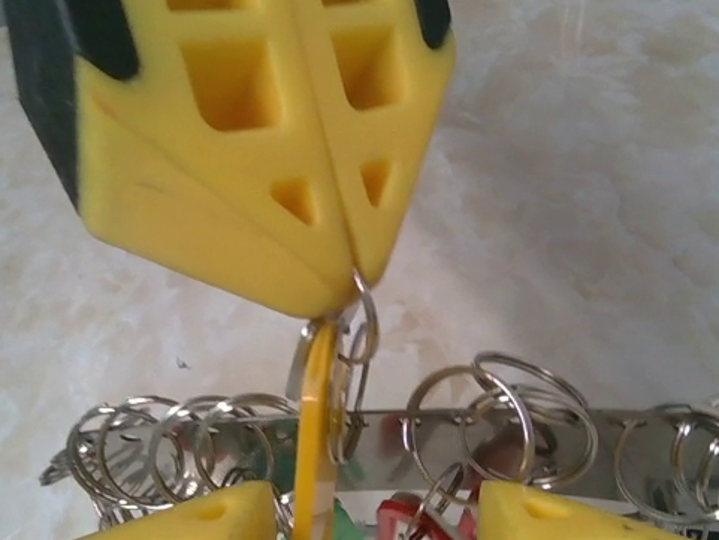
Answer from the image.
Input: Which is closer to the end-of-arm tool, the yellow tag near (317, 477) or the flat metal bar near (600, 421)?
Output: The yellow tag.
